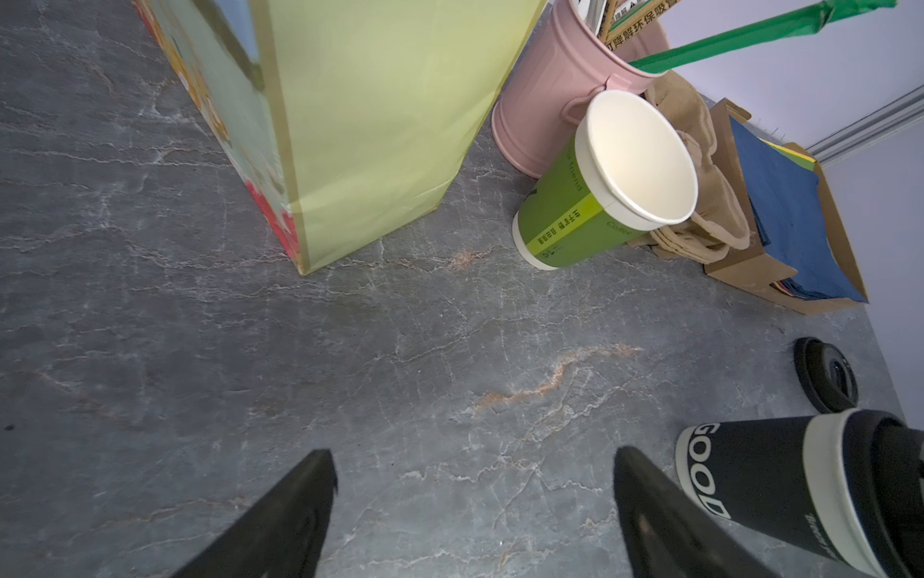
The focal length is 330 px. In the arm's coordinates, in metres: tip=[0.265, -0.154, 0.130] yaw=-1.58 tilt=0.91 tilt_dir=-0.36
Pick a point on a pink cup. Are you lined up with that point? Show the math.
Pink cup: pixel (569, 67)
Where the gripper would land if lowered vertically: (385, 447)
Gap right in the image ≈ 0.089 m
Gap up in the image ≈ 0.225 m
Image right, in the arm's axes = (cos(yaw), sin(yaw)) = (cos(-1.58), sin(-1.58)) = (-0.009, -1.000)
Image up, in the arm's axes = (-sin(yaw), cos(yaw)) = (1.000, -0.009)
Move = gap right × image right + gap up × image up = 0.089 × (-0.009, -1.000) + 0.225 × (1.000, -0.009) = (0.224, -0.091) m
New position = tip + move = (0.265, -0.154) + (0.224, -0.091) = (0.489, -0.245) m
Length of the move = √(0.224² + (-0.091)²) = 0.242 m
Lined up (within 0.02 m)? 0.242 ≥ 0.02, so no
